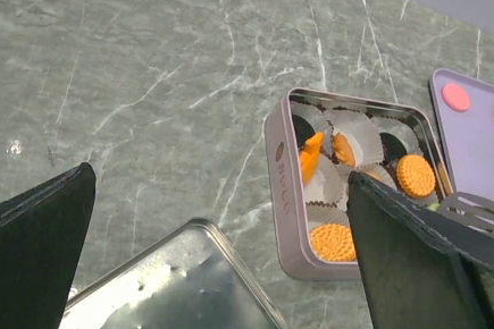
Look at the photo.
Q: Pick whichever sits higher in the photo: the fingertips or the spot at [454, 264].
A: In the photo, the fingertips appear higher than the spot at [454, 264].
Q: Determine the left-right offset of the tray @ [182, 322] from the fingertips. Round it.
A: I'd say 0.04 m to the left.
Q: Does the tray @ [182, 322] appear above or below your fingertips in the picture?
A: The tray @ [182, 322] appears below the fingertips in the picture.
